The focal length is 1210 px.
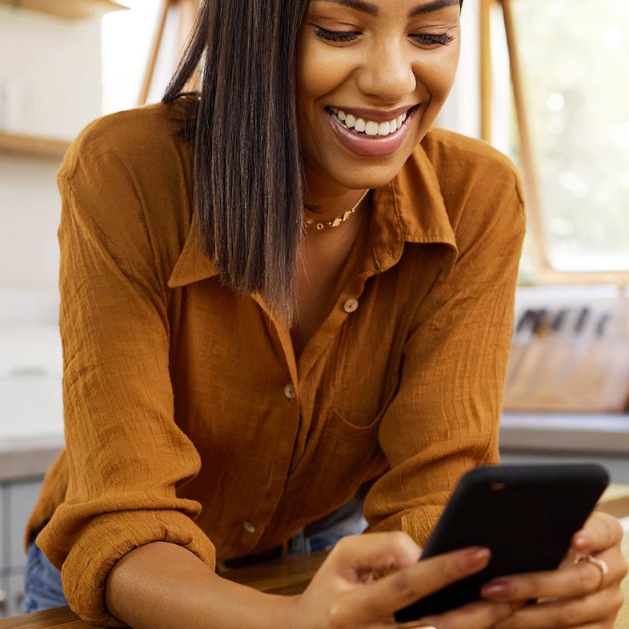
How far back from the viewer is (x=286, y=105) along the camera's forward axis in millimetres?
1122

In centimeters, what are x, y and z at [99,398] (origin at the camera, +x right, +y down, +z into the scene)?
(-19, 7, 105)

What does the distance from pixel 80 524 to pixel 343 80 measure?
456 mm

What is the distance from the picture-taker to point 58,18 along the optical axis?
11.0 feet

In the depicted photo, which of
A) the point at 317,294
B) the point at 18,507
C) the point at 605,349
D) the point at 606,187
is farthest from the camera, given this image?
the point at 606,187

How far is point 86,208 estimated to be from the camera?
1123mm

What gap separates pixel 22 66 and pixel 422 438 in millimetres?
2409

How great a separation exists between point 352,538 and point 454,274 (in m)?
0.50

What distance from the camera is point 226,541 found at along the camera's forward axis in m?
1.32

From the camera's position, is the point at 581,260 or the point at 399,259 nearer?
the point at 399,259

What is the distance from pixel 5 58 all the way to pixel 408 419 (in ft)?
7.74

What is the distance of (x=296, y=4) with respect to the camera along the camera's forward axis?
1074mm

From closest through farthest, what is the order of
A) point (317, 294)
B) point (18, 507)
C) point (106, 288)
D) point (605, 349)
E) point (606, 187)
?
point (106, 288) < point (317, 294) < point (18, 507) < point (605, 349) < point (606, 187)

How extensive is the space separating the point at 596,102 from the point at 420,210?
2.80 meters

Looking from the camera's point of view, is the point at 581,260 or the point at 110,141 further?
the point at 581,260

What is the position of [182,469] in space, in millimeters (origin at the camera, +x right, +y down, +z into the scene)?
(-115, 134, 1057)

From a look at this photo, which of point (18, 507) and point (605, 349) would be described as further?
point (605, 349)

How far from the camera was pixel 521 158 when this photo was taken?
4.03 metres

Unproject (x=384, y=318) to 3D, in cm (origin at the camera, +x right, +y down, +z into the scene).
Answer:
(7, 0, 125)

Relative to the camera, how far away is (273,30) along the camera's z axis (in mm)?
1094

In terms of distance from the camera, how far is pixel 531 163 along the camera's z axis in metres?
4.02

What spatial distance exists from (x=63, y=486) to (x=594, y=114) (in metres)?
2.93

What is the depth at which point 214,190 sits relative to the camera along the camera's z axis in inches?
45.0
